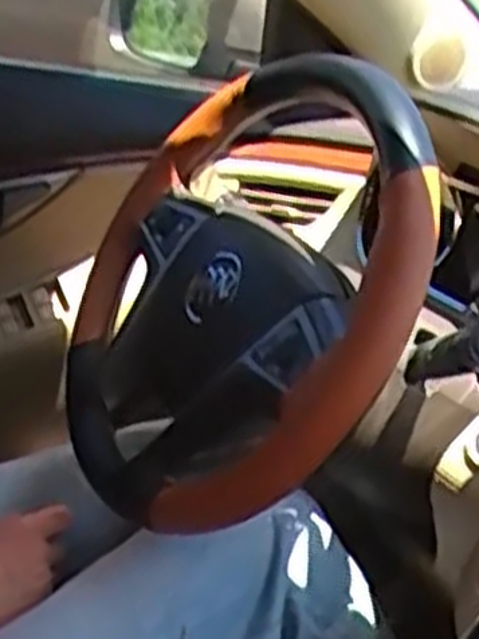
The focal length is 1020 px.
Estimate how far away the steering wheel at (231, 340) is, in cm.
77.0
